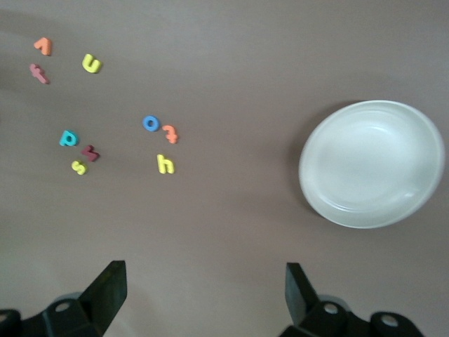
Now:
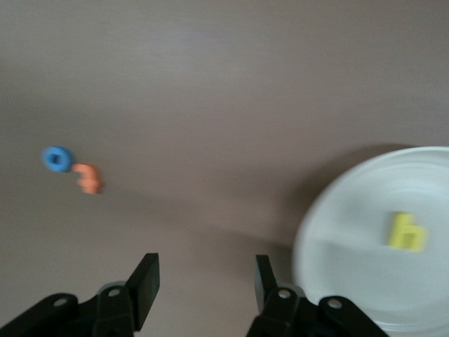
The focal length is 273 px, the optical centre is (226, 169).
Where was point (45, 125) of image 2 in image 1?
[142, 102]
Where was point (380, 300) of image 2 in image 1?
[349, 198]
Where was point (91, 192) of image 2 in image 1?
[173, 142]
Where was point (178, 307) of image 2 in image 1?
[227, 211]
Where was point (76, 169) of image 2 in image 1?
[163, 128]
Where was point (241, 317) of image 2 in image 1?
[266, 215]
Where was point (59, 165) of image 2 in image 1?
[153, 127]
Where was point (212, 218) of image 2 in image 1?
[248, 154]
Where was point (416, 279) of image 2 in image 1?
[370, 184]
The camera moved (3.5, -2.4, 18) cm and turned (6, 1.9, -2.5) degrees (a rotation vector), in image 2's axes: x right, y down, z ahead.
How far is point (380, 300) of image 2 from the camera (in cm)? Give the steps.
In image 1: (349, 198)
Lens distortion: small
Without the rotation = (349, 198) rotated by (-6, -1.9, 2.5) degrees = (338, 232)
Shift in y = 232 - 300 = -68 px
Pixels from centre = 232 - 169 = 63 px
Depth = (focal length * move down - pixels from centre * move ahead) / shift = (273 * (-2.4) - 63 * 18) / (-68) = (-655.2 - 1134) / (-68) = -1789.2 / (-68) = 26.3 cm
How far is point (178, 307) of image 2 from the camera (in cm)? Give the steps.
In image 1: (227, 211)
Lens distortion: small
Without the rotation = (227, 211) rotated by (-6, -1.9, 2.5) degrees = (215, 241)
Shift in y = 241 - 307 = -66 px
Pixels from centre = 241 - 169 = 72 px
Depth = (focal length * move down - pixels from centre * move ahead) / shift = (273 * (-2.4) - 72 * 18) / (-66) = (-655.2 - 1296) / (-66) = -1951.2 / (-66) = 29.6 cm
